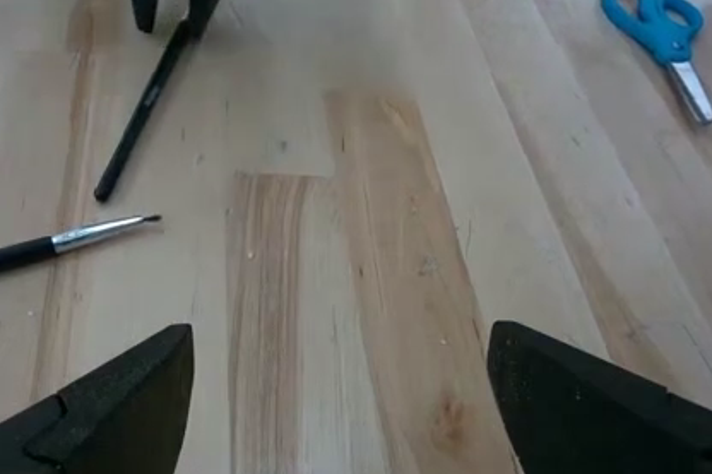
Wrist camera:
**Question:** Listing them left to right as the camera sees them, which should I name first, the blue scissors @ column 666, row 36 or the long black thin-handled paintbrush @ column 38, row 250?
A: the blue scissors
B: the long black thin-handled paintbrush
**Answer:** B: the long black thin-handled paintbrush

**Question:** Does the long black thin-handled paintbrush @ column 38, row 250 fail to be nearer the camera than the blue scissors @ column 666, row 36?
A: yes
B: no
**Answer:** B: no

**Question:** Suppose the long black thin-handled paintbrush @ column 38, row 250 stays put and the blue scissors @ column 666, row 36 gets nudged away from it. Seen from the camera, does the blue scissors @ column 666, row 36 slide right or left?
A: left
B: right
**Answer:** B: right

